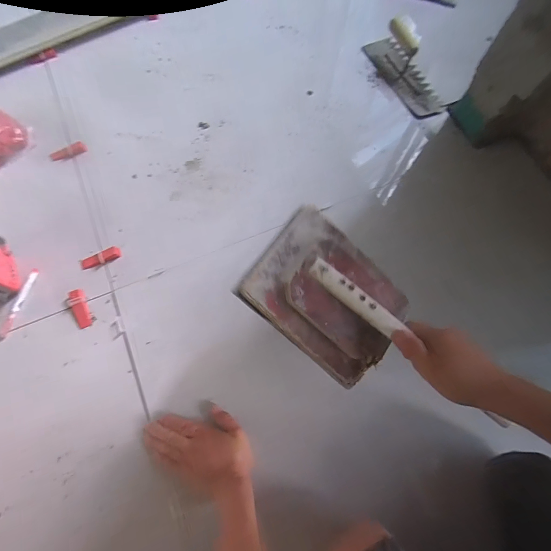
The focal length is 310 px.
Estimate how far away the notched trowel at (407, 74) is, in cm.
75.8
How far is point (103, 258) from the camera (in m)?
0.59
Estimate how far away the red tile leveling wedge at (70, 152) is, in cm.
68.4
